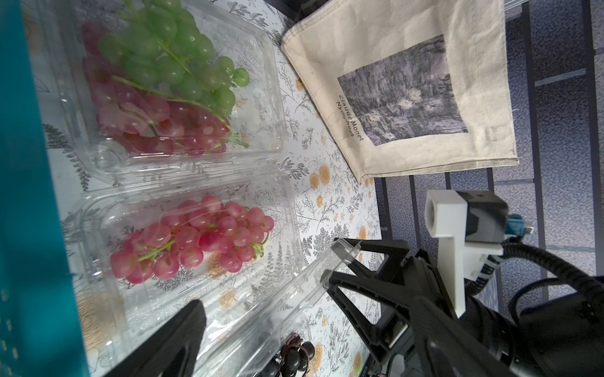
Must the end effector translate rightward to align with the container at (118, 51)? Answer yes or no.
No.
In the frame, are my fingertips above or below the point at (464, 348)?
Above.
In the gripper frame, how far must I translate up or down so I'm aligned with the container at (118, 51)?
Up: 10.0 cm.
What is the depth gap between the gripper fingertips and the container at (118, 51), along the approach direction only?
10.4 cm.
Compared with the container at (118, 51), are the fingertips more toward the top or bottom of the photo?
Bottom.
